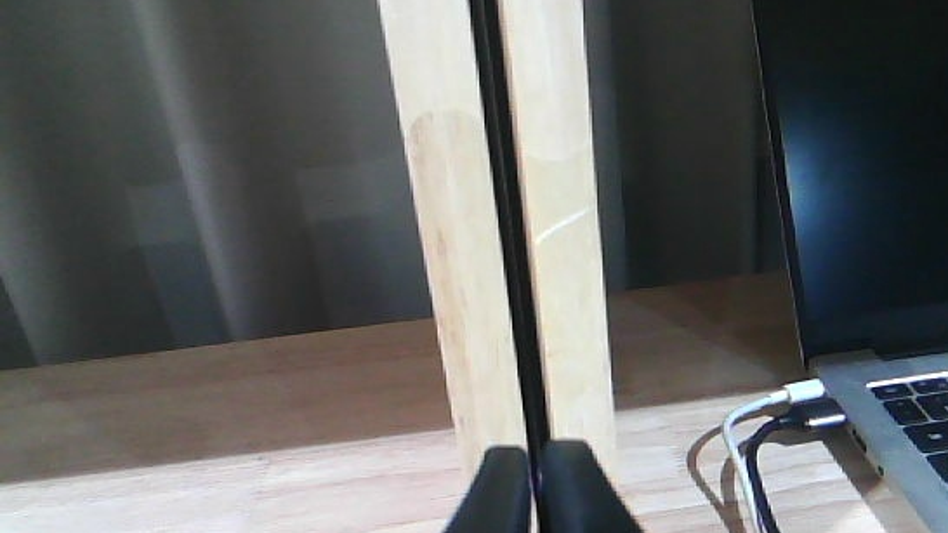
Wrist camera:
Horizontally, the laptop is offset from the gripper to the right.
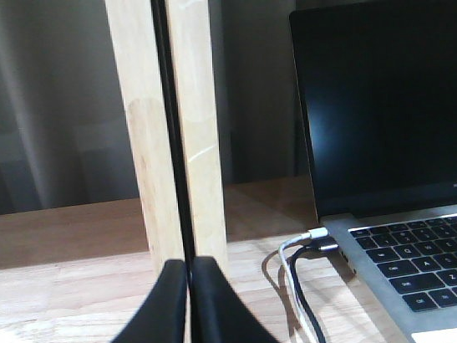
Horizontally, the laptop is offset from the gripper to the right.
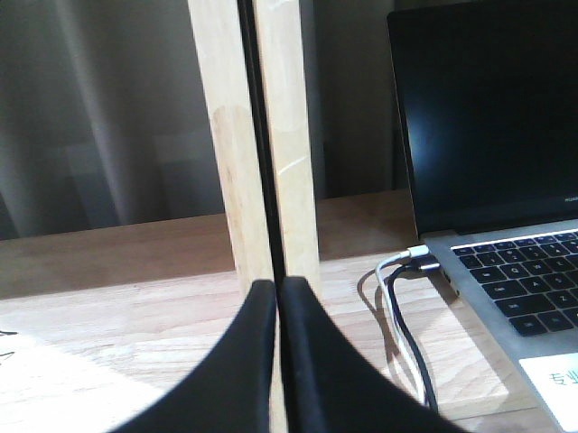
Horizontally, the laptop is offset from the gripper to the right.
